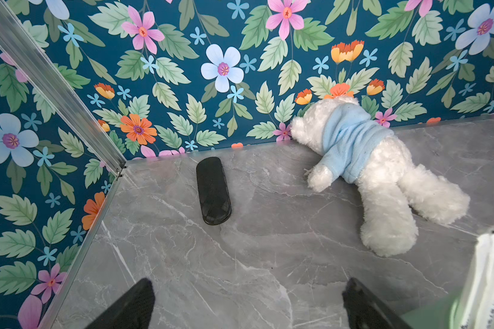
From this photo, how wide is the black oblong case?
It's about 0.061 m across.
